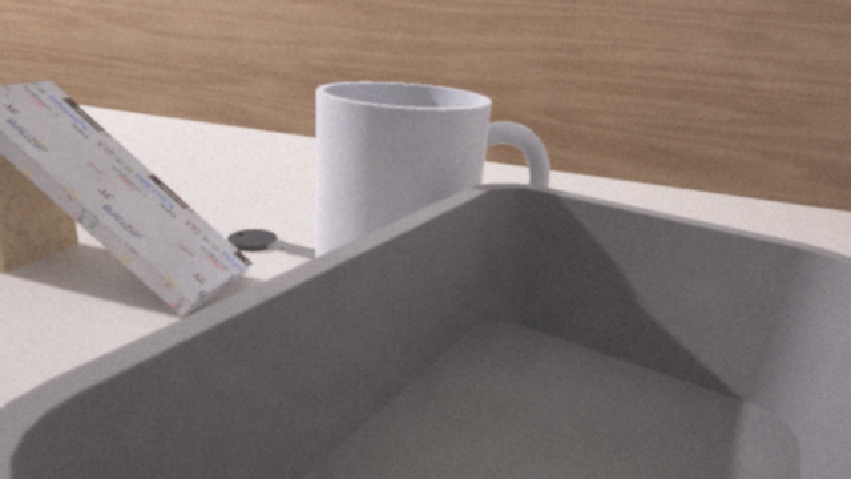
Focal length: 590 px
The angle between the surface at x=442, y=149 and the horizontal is 90 deg.
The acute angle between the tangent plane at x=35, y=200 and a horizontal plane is 90 deg.
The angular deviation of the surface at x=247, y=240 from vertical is 88 deg.
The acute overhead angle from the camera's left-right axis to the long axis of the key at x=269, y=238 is 30 deg.
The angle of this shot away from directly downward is 69 deg.
